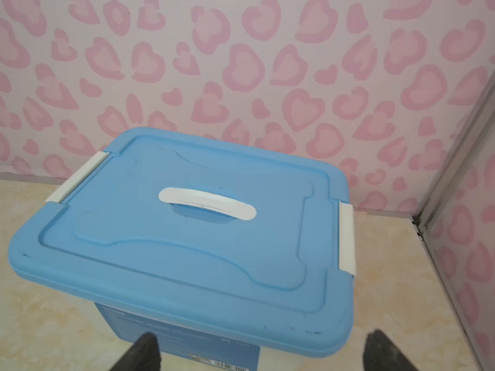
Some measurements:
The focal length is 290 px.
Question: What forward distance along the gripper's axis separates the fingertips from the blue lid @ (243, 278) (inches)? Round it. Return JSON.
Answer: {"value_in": 5}

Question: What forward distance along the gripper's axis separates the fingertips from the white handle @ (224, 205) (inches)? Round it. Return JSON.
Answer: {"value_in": 9}

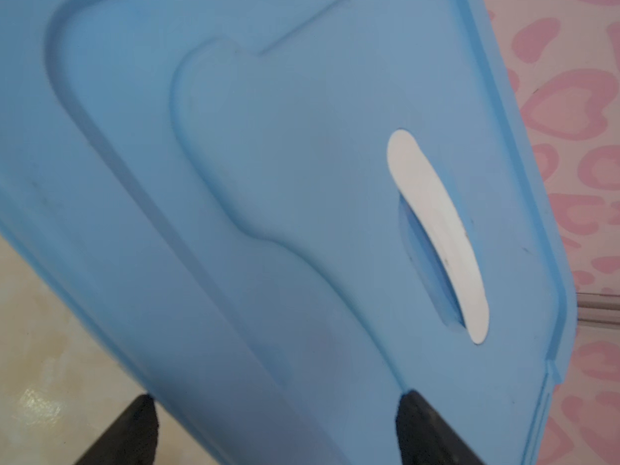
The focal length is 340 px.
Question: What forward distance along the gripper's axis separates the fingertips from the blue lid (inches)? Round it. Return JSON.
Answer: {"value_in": 1}

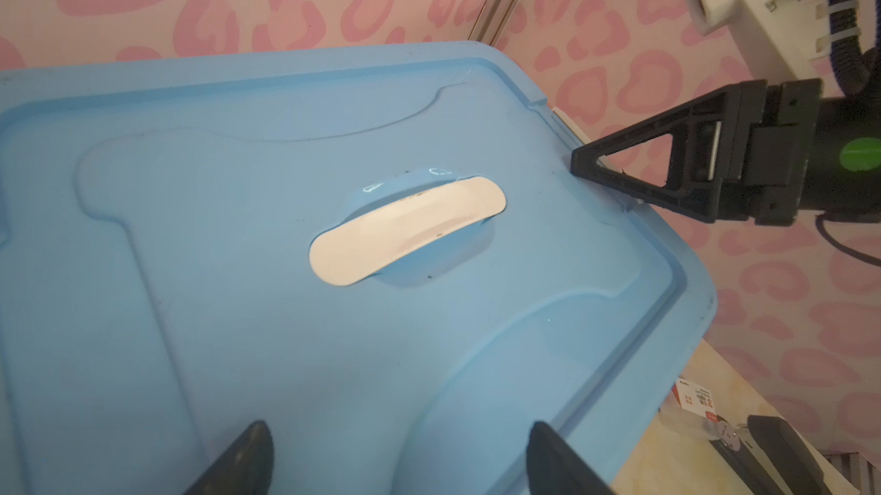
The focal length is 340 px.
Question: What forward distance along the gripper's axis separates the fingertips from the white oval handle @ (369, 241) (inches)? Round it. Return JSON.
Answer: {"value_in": 3}

